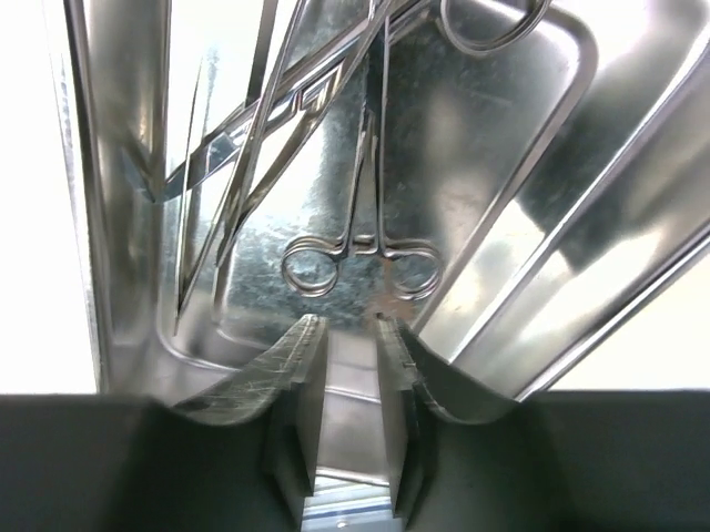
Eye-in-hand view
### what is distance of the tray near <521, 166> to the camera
0.146 metres

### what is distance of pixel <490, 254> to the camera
0.170 metres

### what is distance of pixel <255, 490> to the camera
0.061 metres

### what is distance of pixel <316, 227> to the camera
0.163 metres

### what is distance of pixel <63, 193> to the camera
0.157 metres

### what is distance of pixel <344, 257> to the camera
0.173 metres

